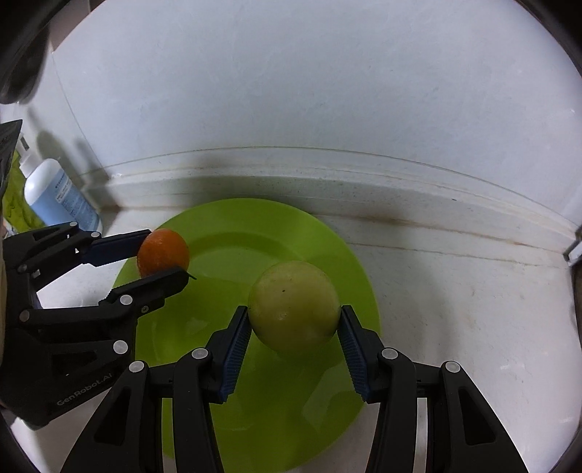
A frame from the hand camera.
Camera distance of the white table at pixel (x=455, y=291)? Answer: 0.160 m
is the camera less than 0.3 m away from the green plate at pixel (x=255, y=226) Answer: yes
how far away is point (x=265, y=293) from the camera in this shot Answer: 0.099 m
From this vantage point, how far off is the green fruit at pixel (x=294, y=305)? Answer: 0.094 m
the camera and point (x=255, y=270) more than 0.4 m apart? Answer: no
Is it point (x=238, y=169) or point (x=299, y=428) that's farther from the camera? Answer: point (x=238, y=169)
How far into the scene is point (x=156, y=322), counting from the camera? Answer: 0.150 m
